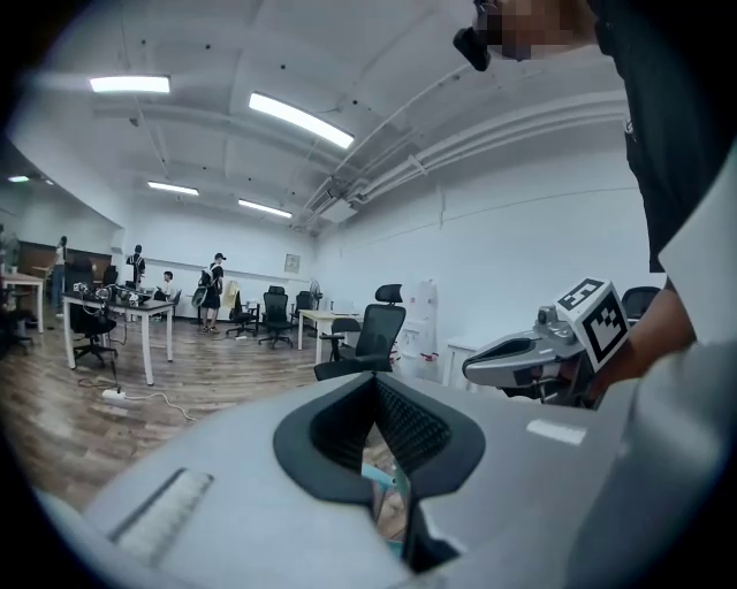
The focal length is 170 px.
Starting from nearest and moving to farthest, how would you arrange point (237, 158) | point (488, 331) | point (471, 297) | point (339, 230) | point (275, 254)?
1. point (488, 331)
2. point (471, 297)
3. point (237, 158)
4. point (339, 230)
5. point (275, 254)

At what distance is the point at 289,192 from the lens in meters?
3.657

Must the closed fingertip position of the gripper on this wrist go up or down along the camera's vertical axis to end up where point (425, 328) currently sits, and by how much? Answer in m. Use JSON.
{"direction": "down", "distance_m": 0.364}

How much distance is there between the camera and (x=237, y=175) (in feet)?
9.278

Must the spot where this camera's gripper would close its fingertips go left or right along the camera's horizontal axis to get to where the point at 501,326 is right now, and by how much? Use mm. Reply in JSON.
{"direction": "right", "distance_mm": 1302}

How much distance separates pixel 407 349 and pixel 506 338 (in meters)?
1.943

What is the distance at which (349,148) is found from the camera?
2.428 m

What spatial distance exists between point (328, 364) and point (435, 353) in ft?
3.740

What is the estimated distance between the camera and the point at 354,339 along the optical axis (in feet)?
10.702

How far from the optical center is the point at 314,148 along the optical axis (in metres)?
2.217

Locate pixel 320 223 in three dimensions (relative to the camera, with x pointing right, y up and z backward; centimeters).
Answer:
(-153.4, 210.1, -492.8)

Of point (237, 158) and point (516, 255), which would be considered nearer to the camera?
point (516, 255)

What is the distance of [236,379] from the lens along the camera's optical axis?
1.582 m

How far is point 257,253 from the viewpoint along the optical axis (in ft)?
14.650

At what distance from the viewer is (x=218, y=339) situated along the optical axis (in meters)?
2.654

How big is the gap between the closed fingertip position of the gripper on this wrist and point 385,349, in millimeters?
1344

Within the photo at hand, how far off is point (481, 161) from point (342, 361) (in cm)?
290.9

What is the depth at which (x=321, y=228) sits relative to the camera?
17.213 feet

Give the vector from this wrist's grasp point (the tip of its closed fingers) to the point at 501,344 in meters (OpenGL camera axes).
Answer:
(0.166, -0.016, -0.086)

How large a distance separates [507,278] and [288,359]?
311.2 cm

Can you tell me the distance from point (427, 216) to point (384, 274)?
113.4cm

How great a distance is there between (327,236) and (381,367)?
14.570 ft

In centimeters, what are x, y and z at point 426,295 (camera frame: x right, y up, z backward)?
(66.3, -2.4, -203.4)

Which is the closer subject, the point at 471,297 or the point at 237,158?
the point at 471,297

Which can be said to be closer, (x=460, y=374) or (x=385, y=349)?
(x=385, y=349)

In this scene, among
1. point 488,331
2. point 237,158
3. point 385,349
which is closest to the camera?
point 385,349

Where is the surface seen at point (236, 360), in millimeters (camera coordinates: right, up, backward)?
(-1945, -979, -2044)
